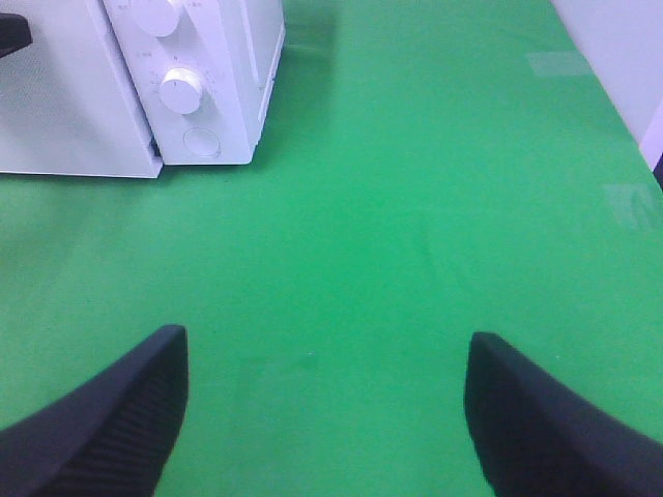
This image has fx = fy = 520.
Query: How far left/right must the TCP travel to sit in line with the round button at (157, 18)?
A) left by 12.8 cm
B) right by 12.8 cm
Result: A
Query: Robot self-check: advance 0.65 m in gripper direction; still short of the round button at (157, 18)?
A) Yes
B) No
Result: B
